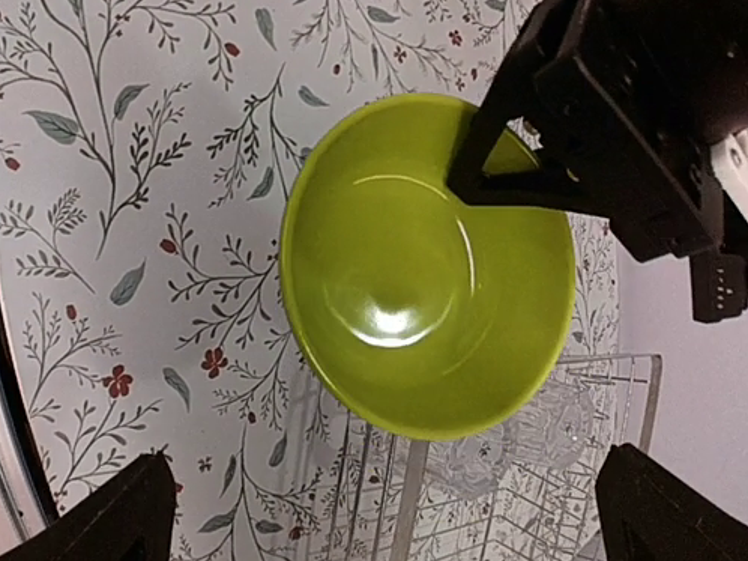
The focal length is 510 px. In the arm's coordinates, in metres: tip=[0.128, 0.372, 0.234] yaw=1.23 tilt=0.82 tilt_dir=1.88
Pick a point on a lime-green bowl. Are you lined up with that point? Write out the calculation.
Lime-green bowl: pixel (428, 301)
Going straight down, the gripper lands at: (126, 326)
Error right in the image ≈ 0.083 m
Error up in the image ≈ 0.023 m
Image right, in the arm's axes = (cos(yaw), sin(yaw)) = (cos(1.23), sin(1.23)) = (0.334, 0.942)
Image up, in the arm's axes = (-sin(yaw), cos(yaw)) = (-0.942, 0.334)
Move = error right × image right + error up × image up = 0.083 × (0.334, 0.942) + 0.023 × (-0.942, 0.334) = (0.006, 0.086) m
Target = tip + move = (0.128, 0.372) + (0.006, 0.086) = (0.134, 0.458) m
Length of the move = √(0.006² + 0.086²) = 0.086 m
Lined up (within 0.02 m)? 0.086 ≥ 0.02, so no
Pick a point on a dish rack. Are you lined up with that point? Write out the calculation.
Dish rack: pixel (382, 527)
Going straight down, the gripper lands at: (126, 326)
Error right in the image ≈ 0.189 m
Error up in the image ≈ -0.201 m
Image right, in the arm's axes = (cos(yaw), sin(yaw)) = (cos(1.23), sin(1.23)) = (0.334, 0.942)
Image up, in the arm's axes = (-sin(yaw), cos(yaw)) = (-0.942, 0.334)
Move = error right × image right + error up × image up = 0.189 × (0.334, 0.942) + (-0.201) × (-0.942, 0.334) = (0.252, 0.111) m
Target = tip + move = (0.128, 0.372) + (0.252, 0.111) = (0.380, 0.483) m
Length of the move = √(0.252² + 0.111²) = 0.275 m
Lined up (within 0.02 m)? 0.275 ≥ 0.02, so no
